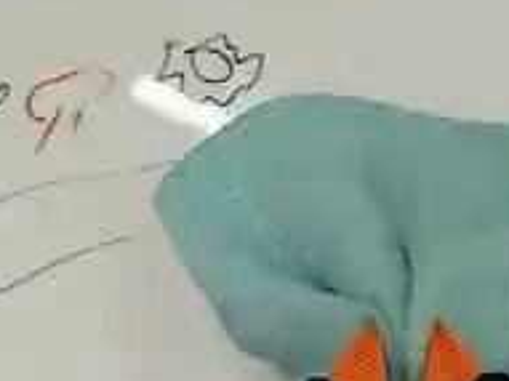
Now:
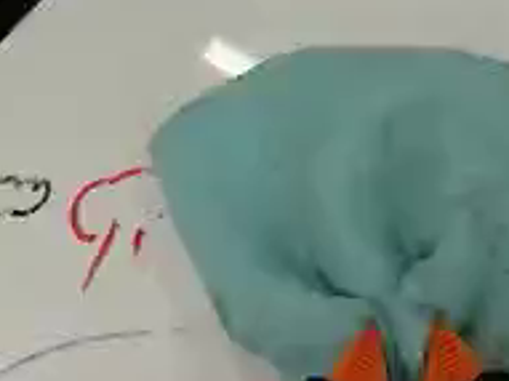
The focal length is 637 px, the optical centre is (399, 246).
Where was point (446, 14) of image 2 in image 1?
out of view
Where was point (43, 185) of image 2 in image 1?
[4, 86]
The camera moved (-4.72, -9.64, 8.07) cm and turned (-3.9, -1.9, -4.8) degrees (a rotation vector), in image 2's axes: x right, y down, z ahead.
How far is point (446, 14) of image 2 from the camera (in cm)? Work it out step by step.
In image 1: out of view, so can't triangulate
Depth by eye ≈ 27.3 cm
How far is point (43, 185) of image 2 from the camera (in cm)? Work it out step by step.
In image 1: (4, 86)
Lens distortion: small
Without the rotation = (4, 86) rotated by (3.9, 1.9, 4.8) degrees = (41, 11)
Shift in y = 11 - 185 = -174 px
Pixels from centre = 11 - 246 = -235 px
Depth = (focal length × move down - pixels from centre × move ahead) / shift = (637 × (-9.64) - (-235) × 8.07) / (-174) = (-6140.68 - (-1896.45)) / (-174) = -4244.23 / (-174) = 24.4 cm
